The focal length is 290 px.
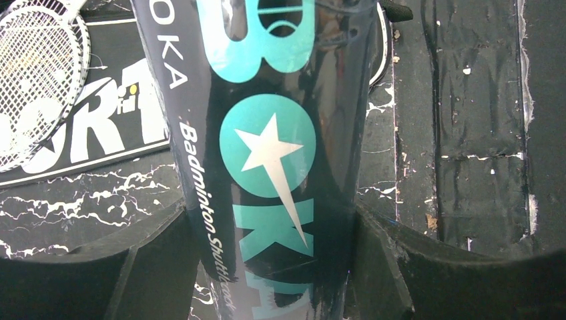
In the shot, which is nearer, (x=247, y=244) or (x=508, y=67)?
(x=247, y=244)

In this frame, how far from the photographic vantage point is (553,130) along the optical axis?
226 millimetres

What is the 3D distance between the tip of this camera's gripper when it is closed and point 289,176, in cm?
7.3

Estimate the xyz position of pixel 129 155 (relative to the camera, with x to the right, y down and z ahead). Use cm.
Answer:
(-17.3, -0.9, 33.8)

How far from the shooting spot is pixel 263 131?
0.233 ft

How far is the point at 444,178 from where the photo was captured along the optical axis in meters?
0.25

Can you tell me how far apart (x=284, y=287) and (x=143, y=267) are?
0.05 m

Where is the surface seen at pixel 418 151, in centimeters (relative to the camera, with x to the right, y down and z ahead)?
(13.0, -1.1, 26.7)

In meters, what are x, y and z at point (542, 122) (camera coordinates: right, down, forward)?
(0.213, -0.033, 0.230)

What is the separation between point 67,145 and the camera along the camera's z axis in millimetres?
369

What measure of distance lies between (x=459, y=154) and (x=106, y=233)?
39.2 cm

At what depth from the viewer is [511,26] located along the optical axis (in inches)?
9.60

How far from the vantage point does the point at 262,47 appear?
0.200 ft

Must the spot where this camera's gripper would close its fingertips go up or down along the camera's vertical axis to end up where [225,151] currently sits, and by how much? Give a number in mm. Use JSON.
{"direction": "up", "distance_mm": 20}

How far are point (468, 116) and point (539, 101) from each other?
0.05 metres

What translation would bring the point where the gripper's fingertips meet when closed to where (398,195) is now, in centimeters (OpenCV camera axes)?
(11.3, 1.2, 11.5)

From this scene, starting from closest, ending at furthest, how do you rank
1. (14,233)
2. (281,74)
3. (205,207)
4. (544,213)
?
1. (281,74)
2. (205,207)
3. (544,213)
4. (14,233)

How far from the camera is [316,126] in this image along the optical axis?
72 mm

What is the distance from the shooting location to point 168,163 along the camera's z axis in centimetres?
33.3

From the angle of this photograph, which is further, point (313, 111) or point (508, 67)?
point (508, 67)

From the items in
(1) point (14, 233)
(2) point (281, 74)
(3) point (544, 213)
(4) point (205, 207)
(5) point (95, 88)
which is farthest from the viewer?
(1) point (14, 233)

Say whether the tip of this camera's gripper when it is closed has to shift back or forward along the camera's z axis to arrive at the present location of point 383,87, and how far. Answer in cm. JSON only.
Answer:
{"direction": "forward", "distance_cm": 12.0}

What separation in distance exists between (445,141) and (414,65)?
7.9 cm

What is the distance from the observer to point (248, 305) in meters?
0.11

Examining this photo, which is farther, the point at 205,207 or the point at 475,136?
the point at 475,136

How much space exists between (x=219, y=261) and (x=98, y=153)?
1.056ft

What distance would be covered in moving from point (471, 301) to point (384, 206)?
0.704ft
